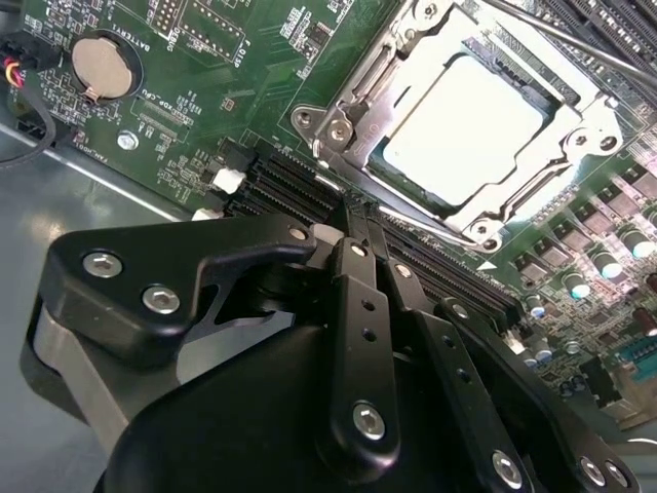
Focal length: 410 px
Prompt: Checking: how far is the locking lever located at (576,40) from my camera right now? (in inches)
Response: Around 4.9in.

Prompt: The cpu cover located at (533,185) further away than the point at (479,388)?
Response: yes

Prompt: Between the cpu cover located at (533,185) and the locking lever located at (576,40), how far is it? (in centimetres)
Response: Looks like 4.9cm.

